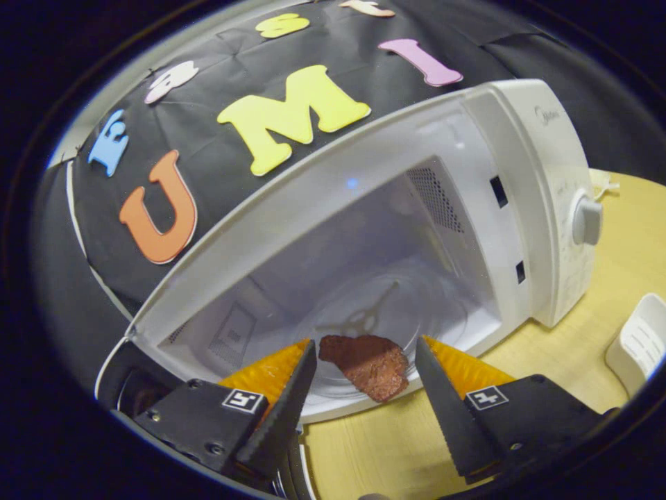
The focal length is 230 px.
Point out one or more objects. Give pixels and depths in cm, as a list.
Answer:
- microwave [534, 180]: 8.3 cm

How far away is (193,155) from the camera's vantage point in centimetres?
49.2

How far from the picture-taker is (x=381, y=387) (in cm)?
17.5

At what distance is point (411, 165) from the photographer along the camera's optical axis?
97 millimetres

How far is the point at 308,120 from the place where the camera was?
1.641 ft

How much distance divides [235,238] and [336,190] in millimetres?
56

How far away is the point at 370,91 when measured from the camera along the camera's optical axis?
0.466 meters

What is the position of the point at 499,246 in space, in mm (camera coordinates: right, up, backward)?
(118, 4, -125)

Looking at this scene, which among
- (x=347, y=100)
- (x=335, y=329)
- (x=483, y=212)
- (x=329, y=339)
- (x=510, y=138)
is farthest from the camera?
(x=347, y=100)

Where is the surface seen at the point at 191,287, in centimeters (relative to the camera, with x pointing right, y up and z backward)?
(-8.5, -2.4, -11.1)

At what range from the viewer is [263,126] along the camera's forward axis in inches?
19.67

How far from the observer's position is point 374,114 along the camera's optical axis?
0.489 meters

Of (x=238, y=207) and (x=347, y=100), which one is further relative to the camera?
(x=347, y=100)

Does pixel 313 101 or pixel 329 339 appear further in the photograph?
pixel 313 101

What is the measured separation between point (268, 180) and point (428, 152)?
0.517m

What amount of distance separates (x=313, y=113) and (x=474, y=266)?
58.0 cm

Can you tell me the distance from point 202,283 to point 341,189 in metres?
0.096

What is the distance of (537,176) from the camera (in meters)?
0.079
